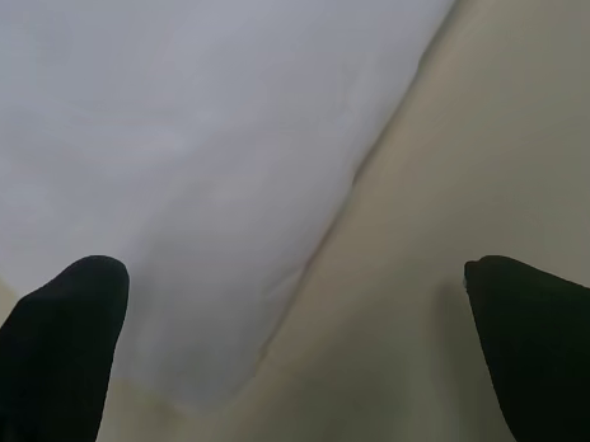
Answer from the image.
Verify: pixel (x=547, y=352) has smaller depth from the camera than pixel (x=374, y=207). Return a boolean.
True

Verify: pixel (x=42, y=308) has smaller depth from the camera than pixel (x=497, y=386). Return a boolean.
True

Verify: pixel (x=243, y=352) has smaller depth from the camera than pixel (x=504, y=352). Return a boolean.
False

